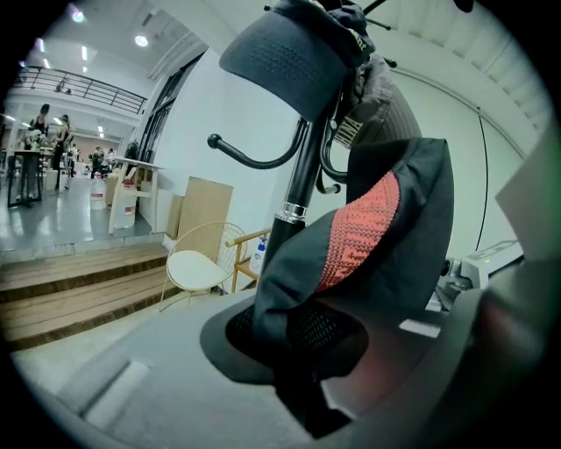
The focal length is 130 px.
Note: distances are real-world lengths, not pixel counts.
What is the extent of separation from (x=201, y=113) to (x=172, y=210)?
3.973 ft

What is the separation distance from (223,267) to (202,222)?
17.95 inches

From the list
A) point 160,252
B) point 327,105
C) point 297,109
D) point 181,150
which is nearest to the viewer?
point 297,109

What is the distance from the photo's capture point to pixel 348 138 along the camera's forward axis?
0.514 feet

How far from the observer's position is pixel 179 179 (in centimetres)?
125.6

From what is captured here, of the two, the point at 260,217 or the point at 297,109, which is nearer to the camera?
the point at 297,109

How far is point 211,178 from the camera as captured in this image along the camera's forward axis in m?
1.06

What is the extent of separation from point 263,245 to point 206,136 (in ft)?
4.30

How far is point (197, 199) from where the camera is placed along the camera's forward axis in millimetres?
1123

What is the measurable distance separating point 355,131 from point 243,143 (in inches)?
40.07

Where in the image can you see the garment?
(395, 203)

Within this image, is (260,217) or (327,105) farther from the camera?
(260,217)

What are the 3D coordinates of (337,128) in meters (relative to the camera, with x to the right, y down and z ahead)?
(0.079, -0.130, 0.151)

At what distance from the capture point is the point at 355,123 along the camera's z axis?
133 millimetres

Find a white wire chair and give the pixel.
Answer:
(197, 268)

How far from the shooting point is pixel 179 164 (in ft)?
4.17

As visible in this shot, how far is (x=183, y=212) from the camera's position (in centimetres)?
120.5

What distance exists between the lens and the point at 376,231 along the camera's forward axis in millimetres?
68

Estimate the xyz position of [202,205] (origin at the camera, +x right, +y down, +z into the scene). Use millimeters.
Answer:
(-714, -154, 1099)
